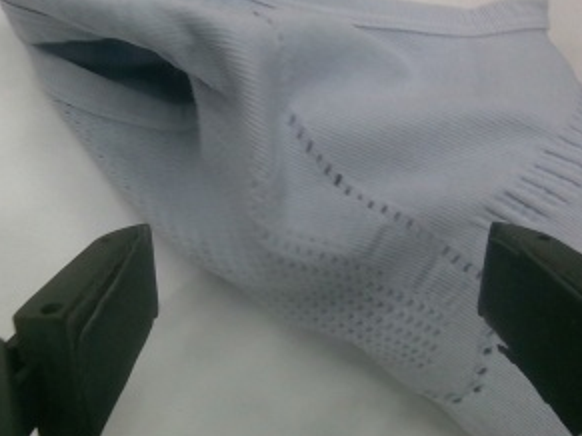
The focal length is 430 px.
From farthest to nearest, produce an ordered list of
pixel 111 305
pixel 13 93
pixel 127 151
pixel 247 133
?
pixel 13 93, pixel 127 151, pixel 247 133, pixel 111 305

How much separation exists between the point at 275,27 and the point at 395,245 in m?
0.056

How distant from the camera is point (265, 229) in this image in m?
0.094

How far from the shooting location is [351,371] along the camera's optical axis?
6.03 inches

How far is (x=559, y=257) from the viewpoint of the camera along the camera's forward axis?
75 mm

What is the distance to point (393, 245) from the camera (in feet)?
0.322

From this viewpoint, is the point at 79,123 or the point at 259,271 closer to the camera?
the point at 259,271

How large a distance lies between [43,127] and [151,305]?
0.316 feet

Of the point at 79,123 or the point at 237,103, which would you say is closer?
the point at 237,103

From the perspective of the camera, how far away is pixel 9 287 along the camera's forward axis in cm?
12.7

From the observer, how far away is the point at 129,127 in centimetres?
12.4

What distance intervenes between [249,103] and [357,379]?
10.6 centimetres

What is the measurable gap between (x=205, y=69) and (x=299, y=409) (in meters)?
0.109

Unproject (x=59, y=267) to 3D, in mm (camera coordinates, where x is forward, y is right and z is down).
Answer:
(134, -74, 16)

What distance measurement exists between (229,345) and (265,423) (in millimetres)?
27

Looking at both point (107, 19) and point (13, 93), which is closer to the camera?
point (107, 19)

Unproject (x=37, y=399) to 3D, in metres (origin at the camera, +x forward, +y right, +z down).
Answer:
(0.061, -0.037, 0.027)

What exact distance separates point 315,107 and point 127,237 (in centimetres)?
5.1

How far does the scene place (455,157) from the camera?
0.111 meters

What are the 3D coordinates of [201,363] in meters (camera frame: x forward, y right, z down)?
(0.138, -0.029, 0.047)

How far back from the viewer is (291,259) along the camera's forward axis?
96 mm

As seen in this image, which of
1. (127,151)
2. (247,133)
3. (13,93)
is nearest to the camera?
(247,133)

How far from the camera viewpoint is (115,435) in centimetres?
12.3
